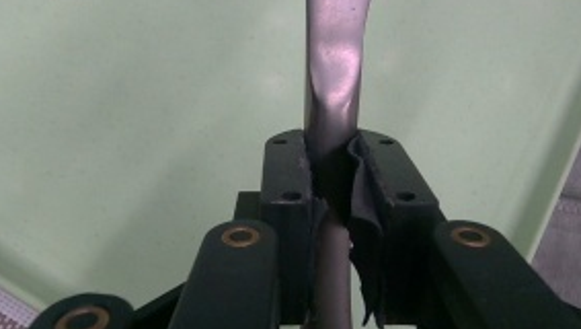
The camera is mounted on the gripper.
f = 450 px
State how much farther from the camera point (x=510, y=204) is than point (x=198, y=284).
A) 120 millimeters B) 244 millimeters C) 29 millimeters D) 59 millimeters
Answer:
A
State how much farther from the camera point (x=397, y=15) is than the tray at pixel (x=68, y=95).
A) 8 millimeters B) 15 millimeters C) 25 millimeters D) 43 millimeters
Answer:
D
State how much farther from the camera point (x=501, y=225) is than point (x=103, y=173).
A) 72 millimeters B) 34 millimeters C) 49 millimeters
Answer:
B
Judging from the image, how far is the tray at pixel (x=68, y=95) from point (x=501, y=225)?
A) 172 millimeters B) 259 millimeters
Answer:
A
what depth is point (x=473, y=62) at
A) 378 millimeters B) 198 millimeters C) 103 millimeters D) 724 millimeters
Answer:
B
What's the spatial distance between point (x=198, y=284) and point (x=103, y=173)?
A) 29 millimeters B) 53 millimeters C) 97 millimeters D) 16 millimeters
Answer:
C
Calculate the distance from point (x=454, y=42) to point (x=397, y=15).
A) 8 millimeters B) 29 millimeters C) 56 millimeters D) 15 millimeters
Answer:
B
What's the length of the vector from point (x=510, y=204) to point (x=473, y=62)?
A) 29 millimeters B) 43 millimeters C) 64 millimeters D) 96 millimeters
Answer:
C
